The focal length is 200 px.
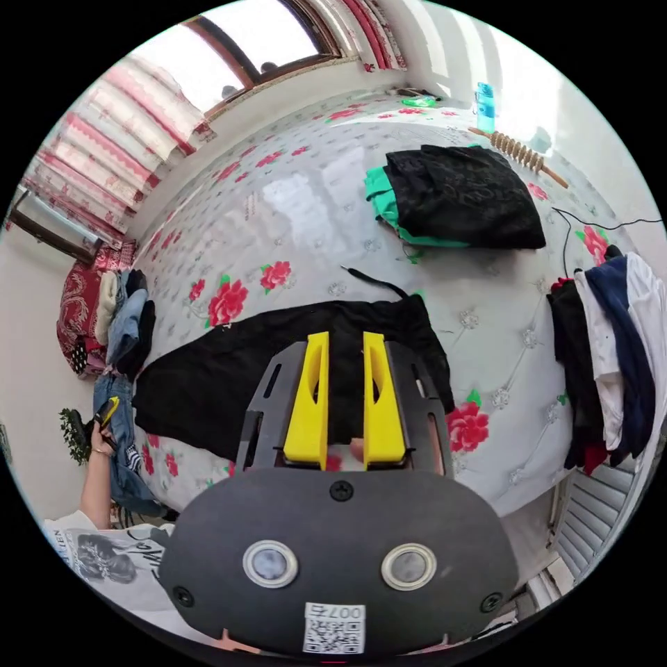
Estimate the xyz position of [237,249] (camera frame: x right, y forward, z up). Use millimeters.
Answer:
(-286, 495, 271)

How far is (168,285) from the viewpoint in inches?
24.56

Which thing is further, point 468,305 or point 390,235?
point 390,235

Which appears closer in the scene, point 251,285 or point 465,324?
point 465,324

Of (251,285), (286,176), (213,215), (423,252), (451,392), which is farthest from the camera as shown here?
(213,215)

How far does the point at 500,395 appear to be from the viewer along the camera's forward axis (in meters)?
0.228

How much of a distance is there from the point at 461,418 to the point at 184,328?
0.715 m

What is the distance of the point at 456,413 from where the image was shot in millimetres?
246

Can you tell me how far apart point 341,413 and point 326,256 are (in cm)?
30.6

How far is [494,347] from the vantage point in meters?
0.247

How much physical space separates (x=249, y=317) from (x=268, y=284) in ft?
0.280

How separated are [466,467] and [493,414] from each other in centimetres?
8.9

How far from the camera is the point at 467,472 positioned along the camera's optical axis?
21.6cm

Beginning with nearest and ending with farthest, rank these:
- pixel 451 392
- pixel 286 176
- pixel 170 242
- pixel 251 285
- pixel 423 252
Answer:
pixel 451 392, pixel 423 252, pixel 251 285, pixel 286 176, pixel 170 242

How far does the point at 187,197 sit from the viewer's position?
3.036 feet

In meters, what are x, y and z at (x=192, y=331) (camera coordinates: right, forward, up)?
(-0.414, 0.476, 0.032)

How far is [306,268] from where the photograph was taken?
0.395m

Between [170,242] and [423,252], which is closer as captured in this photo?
[423,252]

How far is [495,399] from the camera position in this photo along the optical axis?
0.753 feet

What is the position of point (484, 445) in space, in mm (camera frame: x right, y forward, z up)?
(224, 218, -154)

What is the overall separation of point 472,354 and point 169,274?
1065mm

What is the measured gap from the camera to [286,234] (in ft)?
1.453

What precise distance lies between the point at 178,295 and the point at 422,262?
0.770 meters
